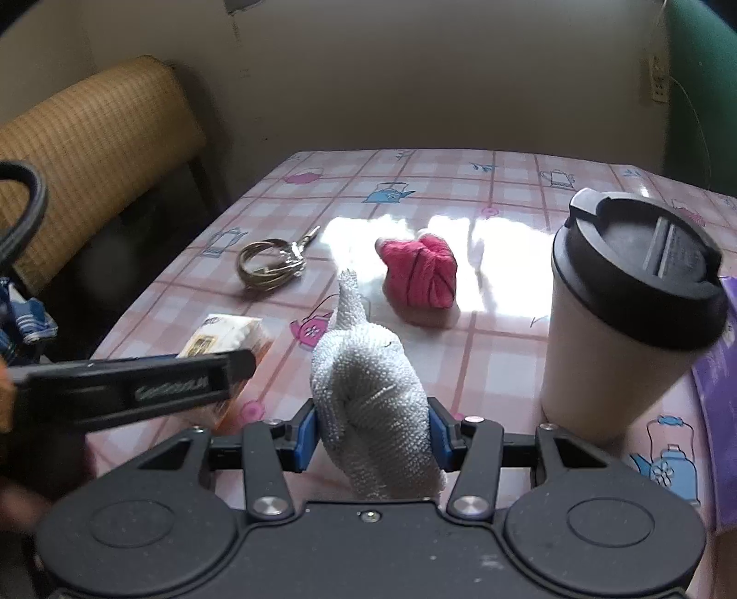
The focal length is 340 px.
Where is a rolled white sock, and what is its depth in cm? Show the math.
Pixel: (373, 392)
Endpoints: (312, 400), (417, 376)
Apparent size = √((417 - 312)² + (400 - 376)²) = 108 px
Real size ≈ 3.7 cm
Depth = focal length · real size / apparent size = 340 · 3.7 / 108 = 11.6 cm
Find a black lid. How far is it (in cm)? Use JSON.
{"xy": [631, 318], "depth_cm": 8.2}
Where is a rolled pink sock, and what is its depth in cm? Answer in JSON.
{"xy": [422, 277], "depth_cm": 22.9}
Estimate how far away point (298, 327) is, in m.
0.255
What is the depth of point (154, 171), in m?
0.723
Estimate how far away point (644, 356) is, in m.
0.084
